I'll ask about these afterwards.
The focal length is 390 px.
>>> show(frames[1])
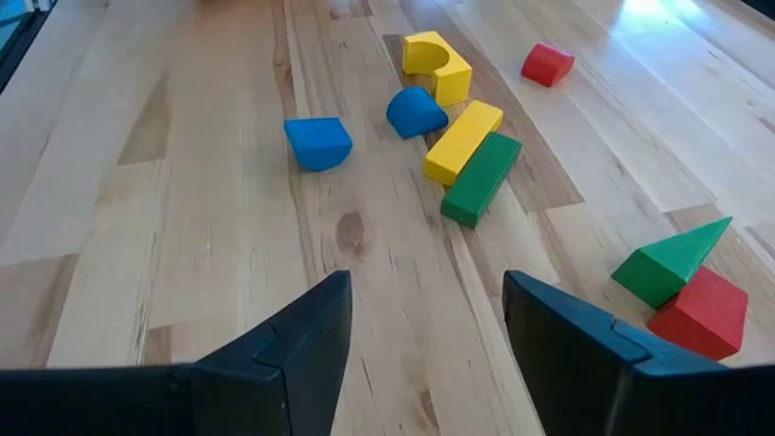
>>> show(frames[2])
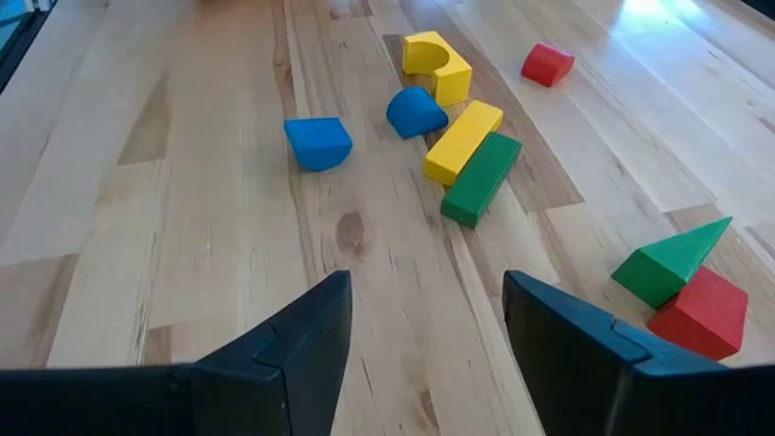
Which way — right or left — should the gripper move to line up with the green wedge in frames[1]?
right
